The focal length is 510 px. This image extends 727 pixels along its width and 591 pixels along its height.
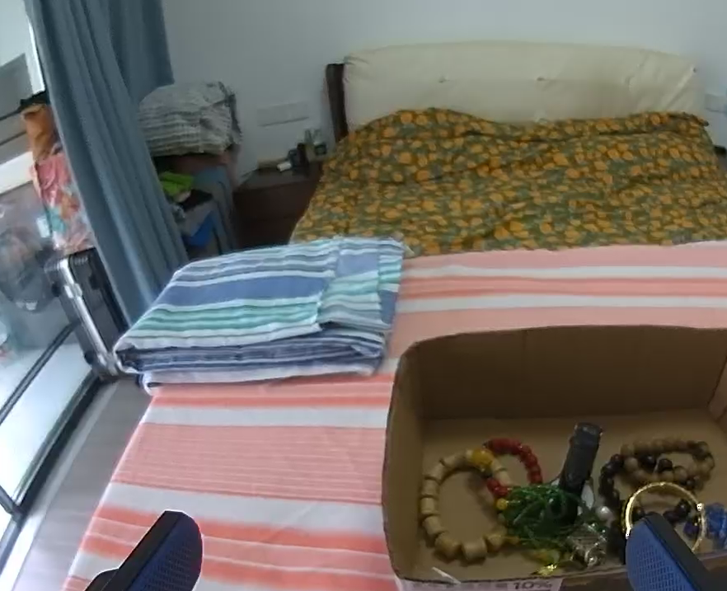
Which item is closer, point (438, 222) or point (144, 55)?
point (438, 222)

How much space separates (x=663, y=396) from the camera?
38.6 centimetres

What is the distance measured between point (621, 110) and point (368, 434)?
2.222m

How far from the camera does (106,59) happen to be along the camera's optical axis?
151.3 cm

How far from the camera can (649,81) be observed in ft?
6.474

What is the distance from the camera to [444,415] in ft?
1.400

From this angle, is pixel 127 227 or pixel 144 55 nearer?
pixel 127 227

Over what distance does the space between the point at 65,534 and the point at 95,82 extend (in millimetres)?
1490

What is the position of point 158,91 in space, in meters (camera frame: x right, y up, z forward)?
(-1.000, 1.016, 2.209)

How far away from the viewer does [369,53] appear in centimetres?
217.4

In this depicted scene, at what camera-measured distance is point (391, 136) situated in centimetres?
202.8

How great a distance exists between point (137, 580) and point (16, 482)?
1969 millimetres

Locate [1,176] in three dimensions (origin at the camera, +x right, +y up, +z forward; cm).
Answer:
(-178.0, 65.5, 200.0)

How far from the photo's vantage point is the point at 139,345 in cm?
54.4

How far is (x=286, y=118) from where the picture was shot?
2440 millimetres

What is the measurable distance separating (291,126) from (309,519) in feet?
7.731

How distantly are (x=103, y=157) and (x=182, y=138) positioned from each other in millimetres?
621

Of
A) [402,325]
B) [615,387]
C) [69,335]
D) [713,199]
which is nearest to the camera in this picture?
[615,387]

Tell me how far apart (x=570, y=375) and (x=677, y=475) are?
4.76 inches

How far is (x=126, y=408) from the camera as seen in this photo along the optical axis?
1.806 meters

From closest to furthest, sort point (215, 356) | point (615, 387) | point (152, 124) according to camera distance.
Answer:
point (615, 387) < point (215, 356) < point (152, 124)

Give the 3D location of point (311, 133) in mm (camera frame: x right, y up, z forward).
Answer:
(-269, 813, 2460)

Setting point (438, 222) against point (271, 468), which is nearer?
point (271, 468)
